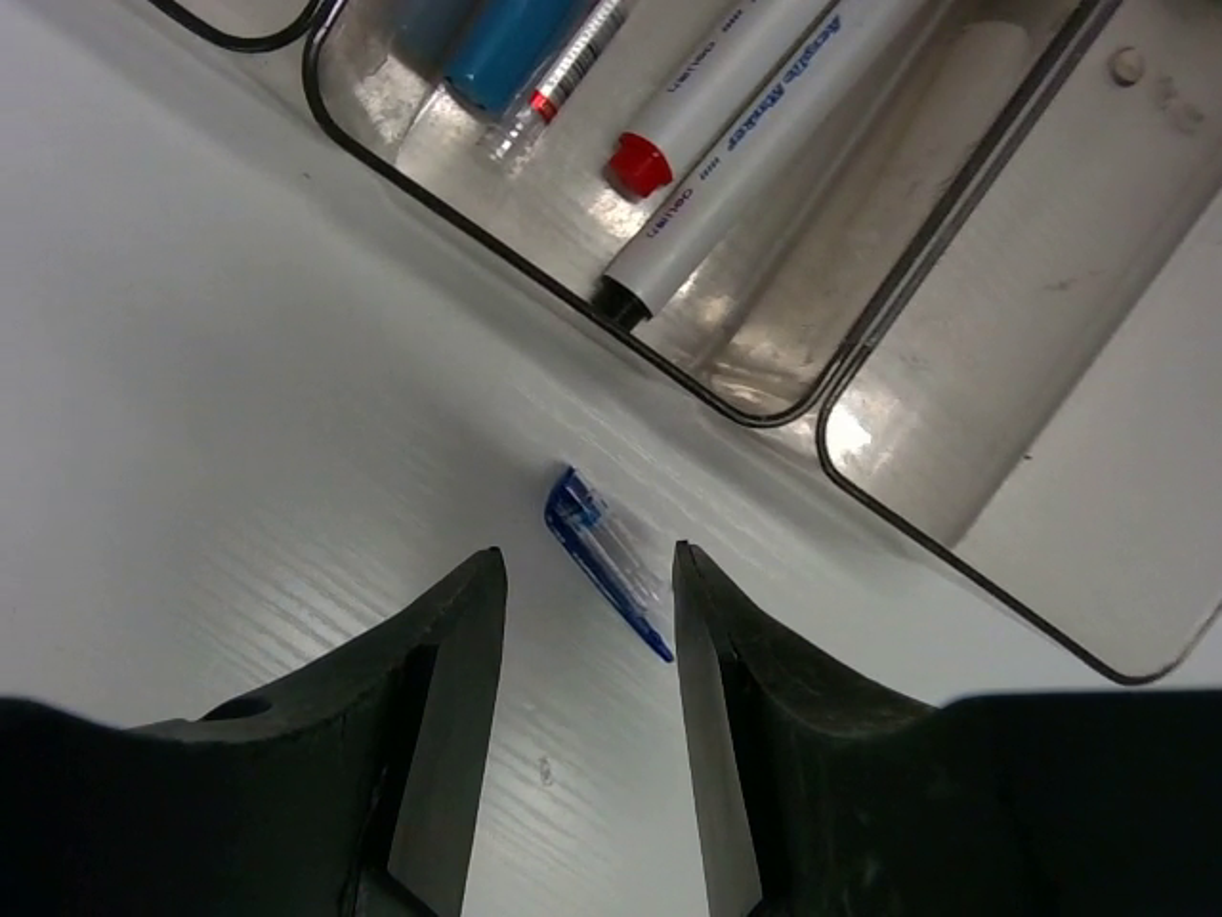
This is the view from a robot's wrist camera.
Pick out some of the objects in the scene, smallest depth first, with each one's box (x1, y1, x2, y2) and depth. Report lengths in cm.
- blue pen cap: [445, 0, 588, 117]; 13.6 cm
- white whiteboard marker: [607, 0, 829, 199]; 13.7 cm
- white whiteboard marker: [594, 0, 926, 329]; 14.0 cm
- clear pen: [485, 0, 636, 162]; 14.5 cm
- clear plastic tray: [306, 0, 1098, 426]; 16.1 cm
- clear plastic tray: [787, 0, 1222, 680]; 17.5 cm

